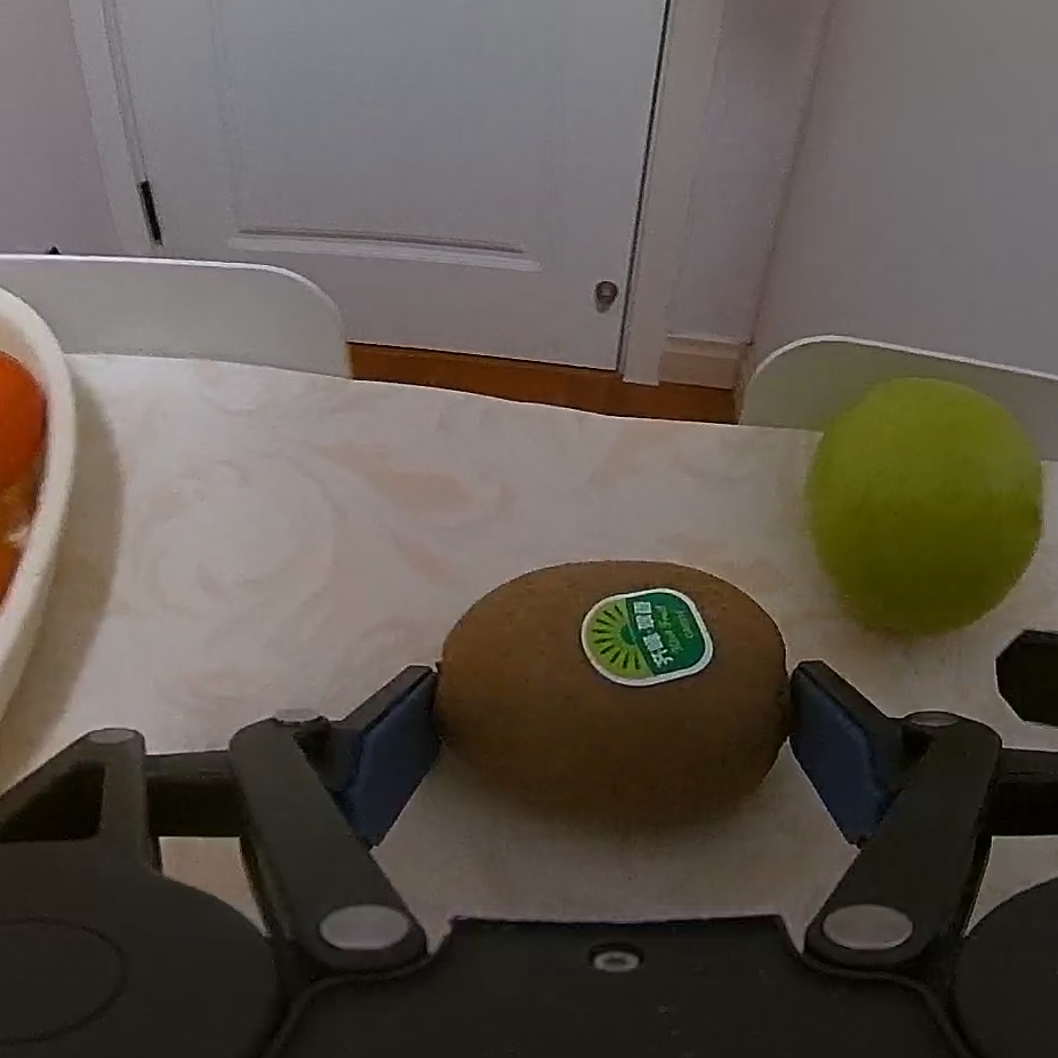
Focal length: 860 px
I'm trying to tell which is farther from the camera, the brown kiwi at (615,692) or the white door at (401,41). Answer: white door
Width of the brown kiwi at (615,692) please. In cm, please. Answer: 6.0
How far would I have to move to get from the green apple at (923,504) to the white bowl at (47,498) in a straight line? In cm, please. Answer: 17.9
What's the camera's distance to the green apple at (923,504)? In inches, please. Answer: 6.4
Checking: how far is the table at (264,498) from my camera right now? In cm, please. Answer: 19.4
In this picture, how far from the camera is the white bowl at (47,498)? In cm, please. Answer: 14.8
